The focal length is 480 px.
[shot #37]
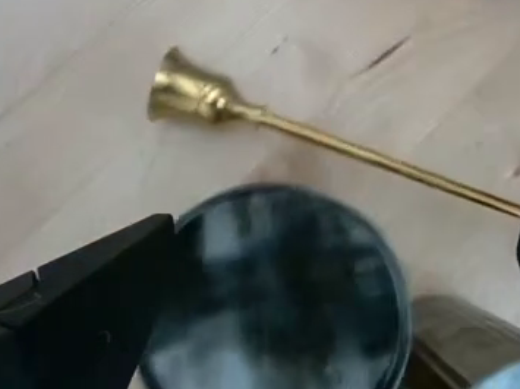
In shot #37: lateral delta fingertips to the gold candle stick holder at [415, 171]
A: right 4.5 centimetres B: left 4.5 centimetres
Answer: A
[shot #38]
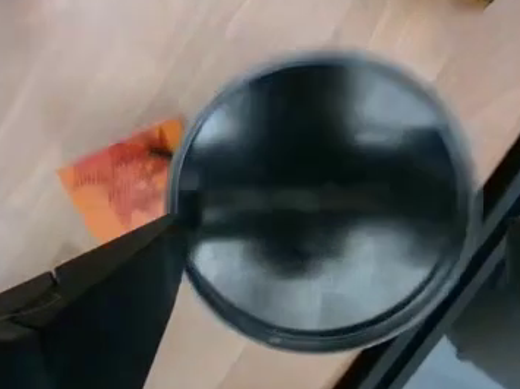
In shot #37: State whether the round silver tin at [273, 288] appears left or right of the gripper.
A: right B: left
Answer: B
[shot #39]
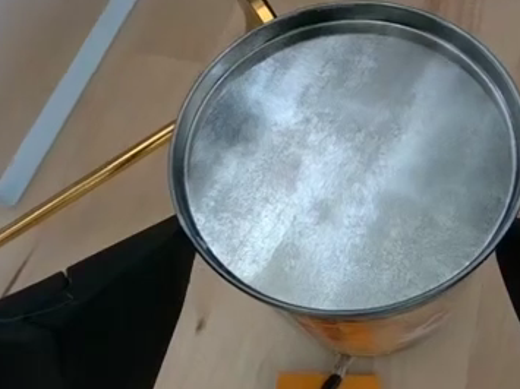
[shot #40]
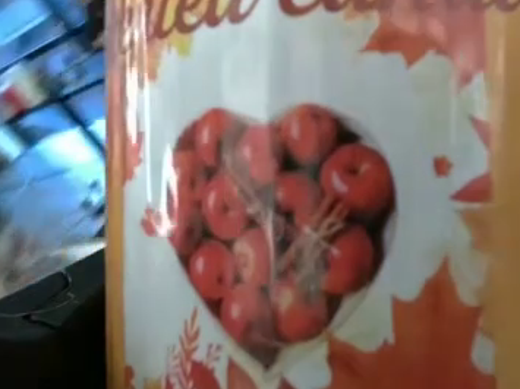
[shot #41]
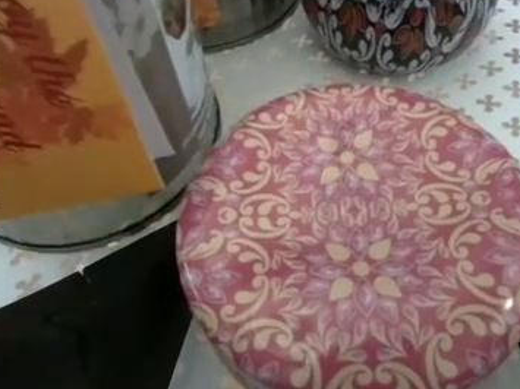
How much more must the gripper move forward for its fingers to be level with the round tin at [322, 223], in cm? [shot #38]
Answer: 1.1 centimetres.
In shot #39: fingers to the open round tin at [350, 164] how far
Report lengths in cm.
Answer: 2.1 centimetres.
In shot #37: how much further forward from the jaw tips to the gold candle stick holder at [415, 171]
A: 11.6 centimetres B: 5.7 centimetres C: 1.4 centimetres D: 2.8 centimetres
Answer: A
